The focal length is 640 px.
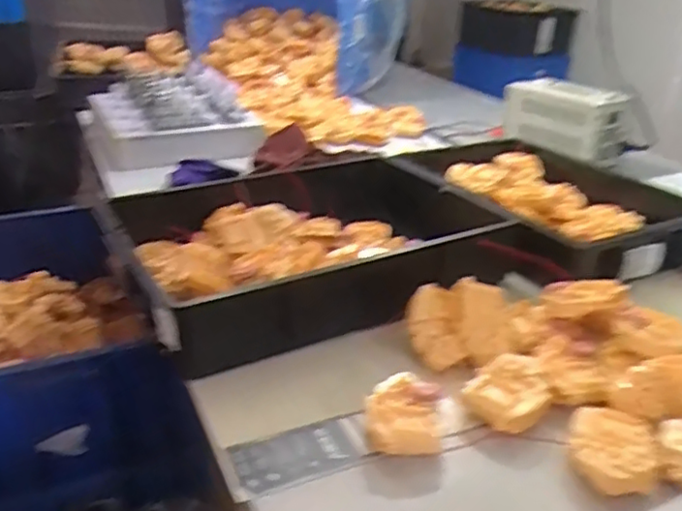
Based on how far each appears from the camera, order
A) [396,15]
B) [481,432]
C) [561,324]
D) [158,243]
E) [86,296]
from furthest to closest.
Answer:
[396,15], [86,296], [158,243], [561,324], [481,432]

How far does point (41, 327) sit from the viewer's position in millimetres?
1072

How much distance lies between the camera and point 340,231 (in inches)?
39.82

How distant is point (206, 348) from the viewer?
2.274 feet

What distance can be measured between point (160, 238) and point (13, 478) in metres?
0.399

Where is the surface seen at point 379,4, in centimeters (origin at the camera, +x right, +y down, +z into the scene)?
(11.8, -77.5, 197.3)

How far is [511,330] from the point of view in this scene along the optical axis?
29.13 inches

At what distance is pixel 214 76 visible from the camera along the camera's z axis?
1.518 metres

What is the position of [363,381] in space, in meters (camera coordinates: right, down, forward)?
(0.025, 0.138, 0.698)

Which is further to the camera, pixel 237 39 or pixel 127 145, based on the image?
pixel 237 39

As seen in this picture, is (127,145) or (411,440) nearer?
(411,440)

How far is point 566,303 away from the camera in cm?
74.4

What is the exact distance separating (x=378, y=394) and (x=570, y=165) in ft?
3.042

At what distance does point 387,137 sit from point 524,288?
32.16 inches

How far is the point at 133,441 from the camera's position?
3.143 ft

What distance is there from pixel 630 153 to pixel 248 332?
107.9cm

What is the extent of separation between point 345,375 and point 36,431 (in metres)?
0.483

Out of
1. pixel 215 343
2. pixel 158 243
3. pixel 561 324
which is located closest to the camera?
pixel 215 343

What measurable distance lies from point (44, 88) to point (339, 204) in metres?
1.592

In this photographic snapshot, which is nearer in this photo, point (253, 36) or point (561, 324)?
point (561, 324)

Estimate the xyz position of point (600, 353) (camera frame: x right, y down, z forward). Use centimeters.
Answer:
(28.5, 10.8, 70.3)

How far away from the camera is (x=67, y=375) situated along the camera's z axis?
0.874 meters

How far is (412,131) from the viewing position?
5.503 ft
